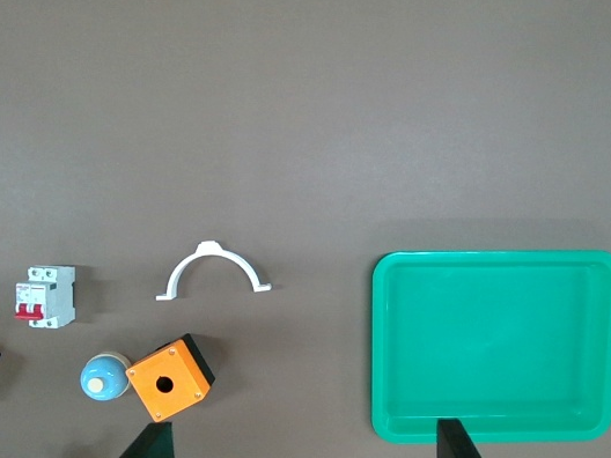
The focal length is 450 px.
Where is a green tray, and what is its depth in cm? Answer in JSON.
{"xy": [498, 341], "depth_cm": 62.0}
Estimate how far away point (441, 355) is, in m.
0.622
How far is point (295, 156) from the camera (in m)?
0.588
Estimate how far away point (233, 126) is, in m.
0.582
